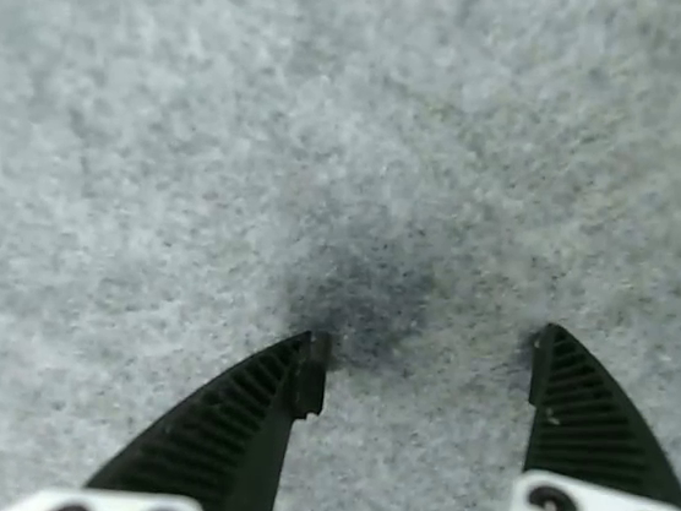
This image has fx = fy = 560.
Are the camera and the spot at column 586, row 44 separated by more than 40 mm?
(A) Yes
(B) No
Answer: A
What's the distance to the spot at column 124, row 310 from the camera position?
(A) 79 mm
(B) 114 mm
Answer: B
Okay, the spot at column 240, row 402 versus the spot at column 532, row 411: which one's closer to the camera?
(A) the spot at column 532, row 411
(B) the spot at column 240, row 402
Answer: B
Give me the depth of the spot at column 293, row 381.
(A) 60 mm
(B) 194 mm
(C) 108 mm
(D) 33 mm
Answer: C
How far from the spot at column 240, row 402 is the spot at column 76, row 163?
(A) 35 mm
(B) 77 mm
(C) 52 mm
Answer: C
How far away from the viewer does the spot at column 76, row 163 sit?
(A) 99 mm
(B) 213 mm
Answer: A
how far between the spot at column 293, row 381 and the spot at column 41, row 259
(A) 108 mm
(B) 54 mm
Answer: B
